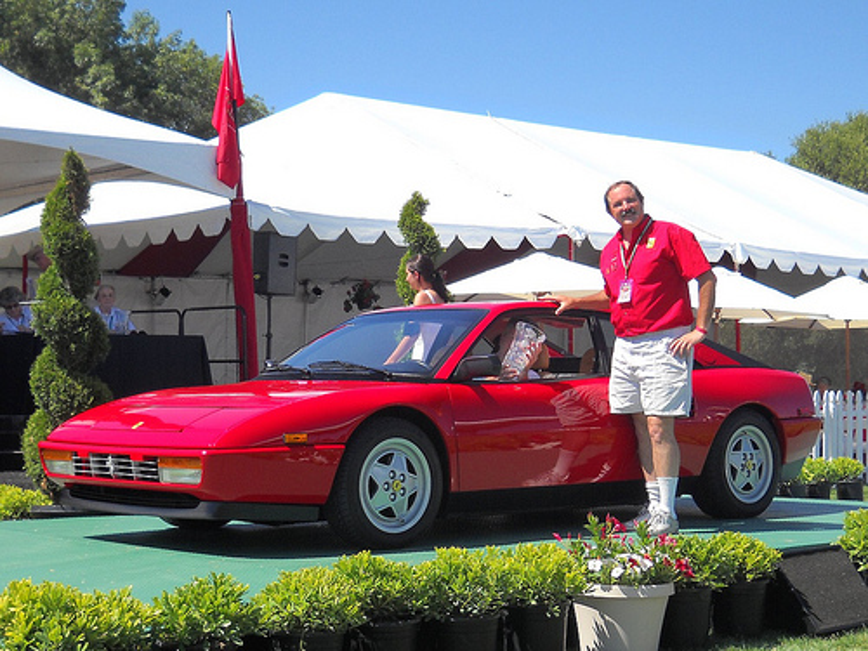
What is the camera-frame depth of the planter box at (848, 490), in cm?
1108.6
